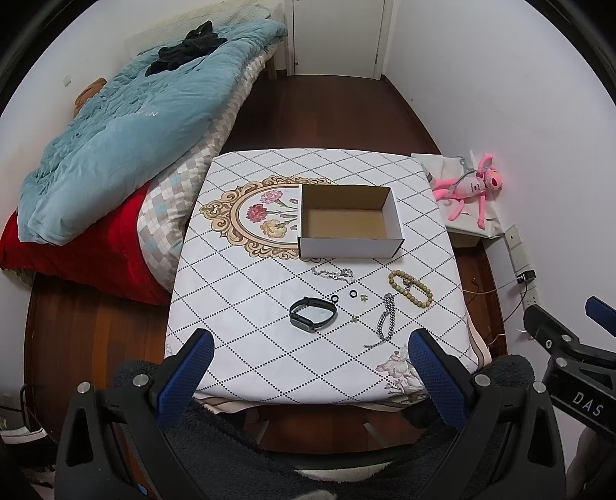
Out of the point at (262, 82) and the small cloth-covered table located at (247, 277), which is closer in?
small cloth-covered table located at (247, 277)
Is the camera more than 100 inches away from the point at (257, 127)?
no
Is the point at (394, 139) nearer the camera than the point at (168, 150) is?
no
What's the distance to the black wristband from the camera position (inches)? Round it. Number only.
15
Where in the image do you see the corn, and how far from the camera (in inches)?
can't see any corn
